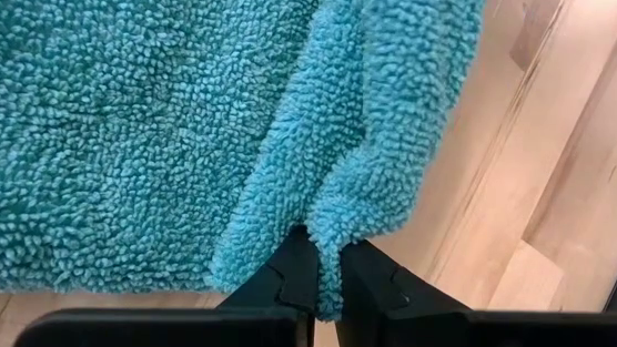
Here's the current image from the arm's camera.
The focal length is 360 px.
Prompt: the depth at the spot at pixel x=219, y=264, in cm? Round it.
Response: 10 centimetres

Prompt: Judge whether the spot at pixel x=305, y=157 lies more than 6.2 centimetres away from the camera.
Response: Yes

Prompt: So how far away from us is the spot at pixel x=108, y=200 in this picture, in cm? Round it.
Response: 10 centimetres

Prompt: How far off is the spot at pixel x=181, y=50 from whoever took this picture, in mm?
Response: 99 millimetres

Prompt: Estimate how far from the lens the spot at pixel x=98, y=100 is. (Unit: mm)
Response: 93 millimetres

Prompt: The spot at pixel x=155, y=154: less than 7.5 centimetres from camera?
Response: No

